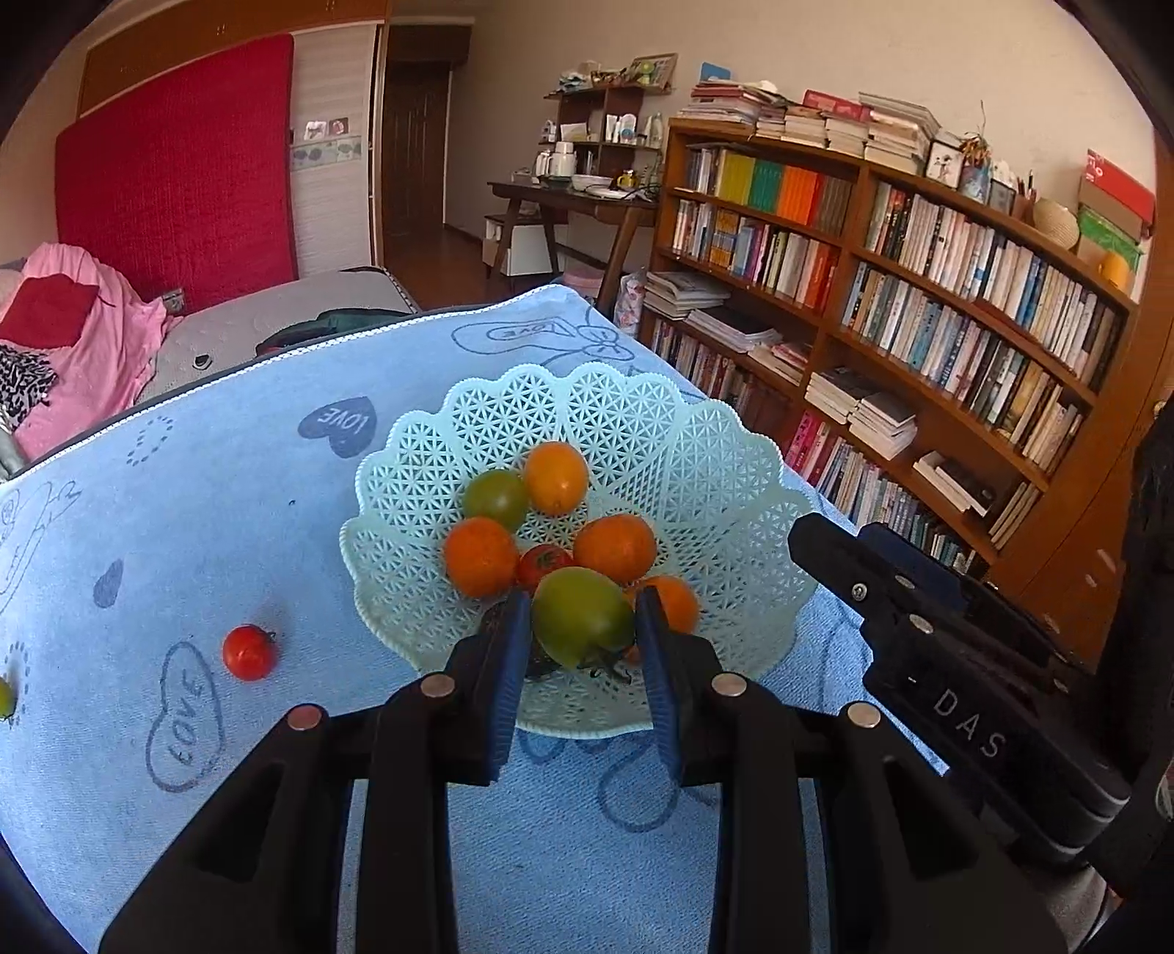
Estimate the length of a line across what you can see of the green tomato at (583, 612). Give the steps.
Actual size ~ 2.8 cm
Endpoints: (577, 670), (588, 569)
Size in pixels = sqrt((588 - 577)**2 + (670 - 569)**2) = 102 px
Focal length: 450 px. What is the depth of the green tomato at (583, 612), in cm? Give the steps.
Depth = focal length * actual size / size in pixels = 450 * 2.8 / 102 = 12.4 cm
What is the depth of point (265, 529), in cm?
22.3
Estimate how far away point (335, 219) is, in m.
2.35
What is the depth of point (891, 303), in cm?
96.9
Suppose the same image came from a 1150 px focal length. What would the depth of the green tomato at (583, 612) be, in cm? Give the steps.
Depth = focal length * actual size / size in pixels = 1150 * 2.8 / 102 = 31.6 cm
